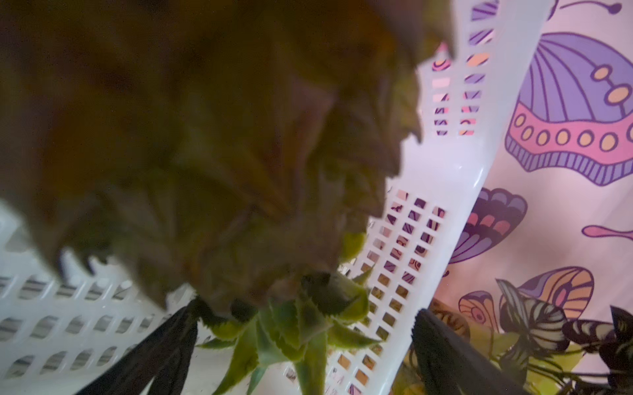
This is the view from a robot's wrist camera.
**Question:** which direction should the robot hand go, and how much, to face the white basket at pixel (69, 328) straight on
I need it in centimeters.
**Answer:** 10.4cm left, then 0.6cm down

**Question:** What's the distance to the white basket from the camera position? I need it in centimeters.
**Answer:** ~9.8cm

